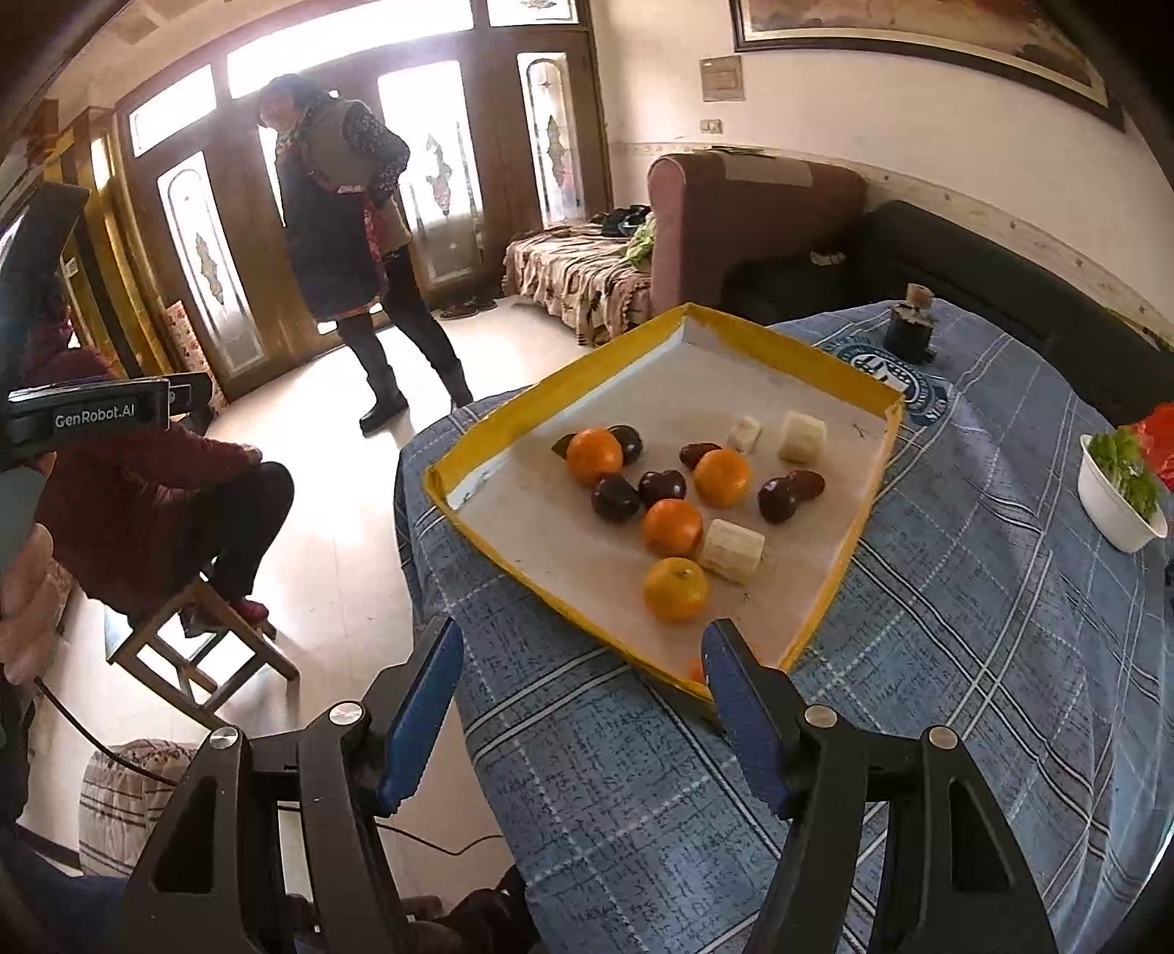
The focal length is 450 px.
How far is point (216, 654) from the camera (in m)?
1.027
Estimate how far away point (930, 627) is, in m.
0.209
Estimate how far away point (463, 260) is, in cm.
273.1
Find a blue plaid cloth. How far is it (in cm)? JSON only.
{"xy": [617, 849], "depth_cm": 15.0}
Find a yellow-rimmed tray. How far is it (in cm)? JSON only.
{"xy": [695, 369], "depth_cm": 39.4}
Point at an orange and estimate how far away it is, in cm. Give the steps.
Location: (670, 531)
Edges: (641, 527), (703, 527)
Size in pixels = 703 - 641 = 62 px
Real size ~ 3.5 cm
Depth = focal length * real size / size in pixels = 450 * 3.5 / 62 = 25.4 cm
